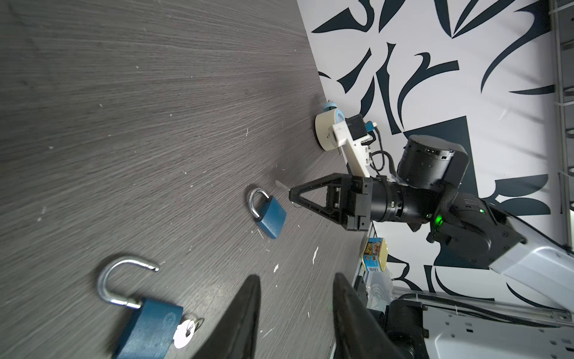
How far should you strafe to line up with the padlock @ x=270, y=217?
0.030 metres left
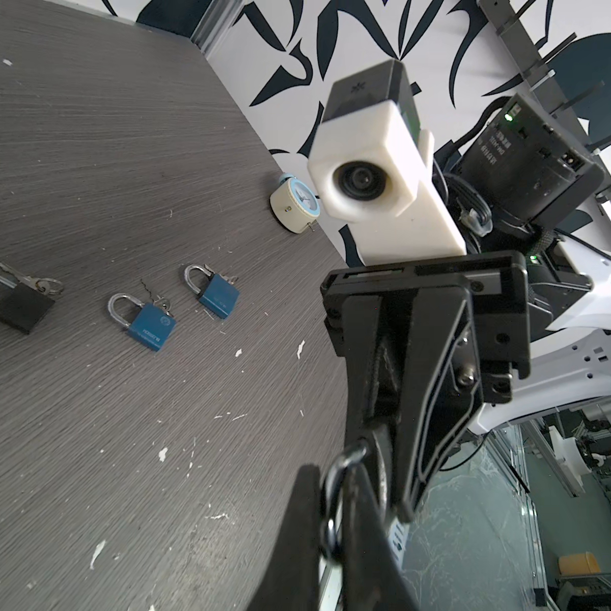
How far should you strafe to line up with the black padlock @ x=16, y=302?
0.244 metres left
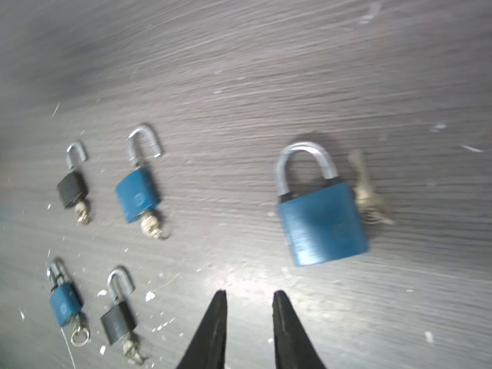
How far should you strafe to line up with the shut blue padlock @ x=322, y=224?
0.043 metres right
